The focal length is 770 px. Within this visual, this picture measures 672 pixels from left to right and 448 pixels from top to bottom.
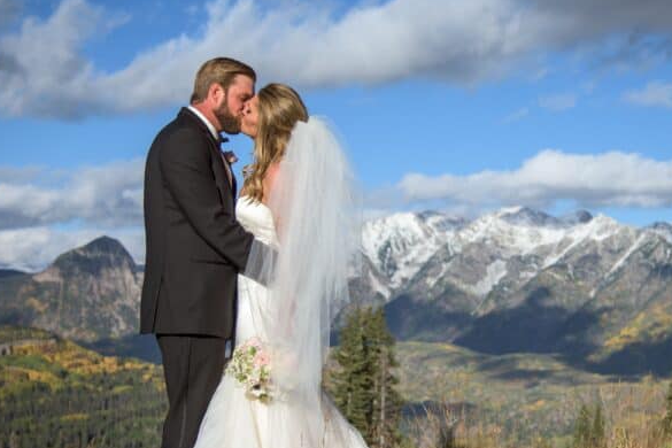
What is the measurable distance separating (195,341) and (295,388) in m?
0.83

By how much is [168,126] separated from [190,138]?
0.23 meters

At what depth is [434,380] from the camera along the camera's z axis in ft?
31.4

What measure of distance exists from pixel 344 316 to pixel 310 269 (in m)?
0.60

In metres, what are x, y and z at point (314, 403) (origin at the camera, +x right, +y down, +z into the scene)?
(-0.16, 1.39, 5.96)

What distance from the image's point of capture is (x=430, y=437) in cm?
920

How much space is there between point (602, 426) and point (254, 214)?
6.34 m

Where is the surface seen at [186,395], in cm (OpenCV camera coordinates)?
(-111, 130, 595)

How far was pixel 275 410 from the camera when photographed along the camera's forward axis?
586cm

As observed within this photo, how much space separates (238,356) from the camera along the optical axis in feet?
19.1

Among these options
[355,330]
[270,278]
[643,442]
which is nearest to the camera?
[270,278]

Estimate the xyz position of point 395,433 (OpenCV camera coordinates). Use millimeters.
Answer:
(814, 2837, 10330)

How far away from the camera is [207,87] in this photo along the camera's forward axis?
6.13m

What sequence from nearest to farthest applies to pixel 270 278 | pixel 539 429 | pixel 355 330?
pixel 270 278 < pixel 539 429 < pixel 355 330

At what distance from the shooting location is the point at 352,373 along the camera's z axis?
3344 cm

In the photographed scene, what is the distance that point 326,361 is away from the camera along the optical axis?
6.03 metres

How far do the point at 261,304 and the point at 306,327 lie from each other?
0.41 metres

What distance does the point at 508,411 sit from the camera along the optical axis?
1230 centimetres

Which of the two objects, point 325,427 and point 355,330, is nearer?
point 325,427

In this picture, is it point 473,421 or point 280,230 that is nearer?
point 280,230

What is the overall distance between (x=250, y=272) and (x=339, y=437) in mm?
1526

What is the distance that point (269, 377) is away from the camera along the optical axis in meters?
5.77

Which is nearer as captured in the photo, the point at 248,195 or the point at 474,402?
the point at 248,195
